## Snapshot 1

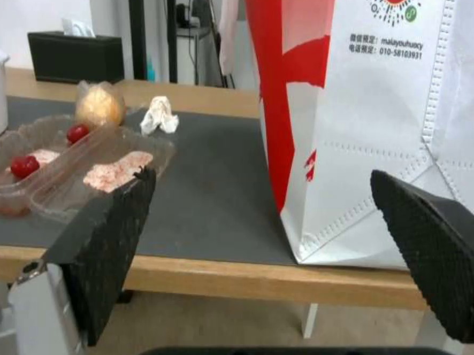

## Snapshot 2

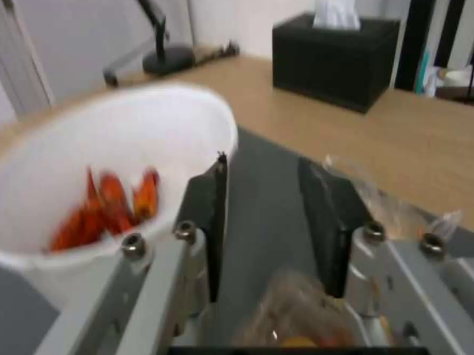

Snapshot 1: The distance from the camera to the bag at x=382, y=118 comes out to 21.6 centimeters.
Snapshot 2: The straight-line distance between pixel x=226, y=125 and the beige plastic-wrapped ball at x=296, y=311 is 15.1 centimeters.
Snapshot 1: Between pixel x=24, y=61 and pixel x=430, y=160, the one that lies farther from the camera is pixel x=24, y=61.
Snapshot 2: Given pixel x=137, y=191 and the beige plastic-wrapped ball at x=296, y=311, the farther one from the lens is pixel x=137, y=191.
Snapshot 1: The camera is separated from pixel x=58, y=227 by 29.0 centimeters.
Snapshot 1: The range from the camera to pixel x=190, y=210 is 32.6 centimeters.
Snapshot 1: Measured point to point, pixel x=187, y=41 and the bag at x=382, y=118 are 200.8 centimeters apart.
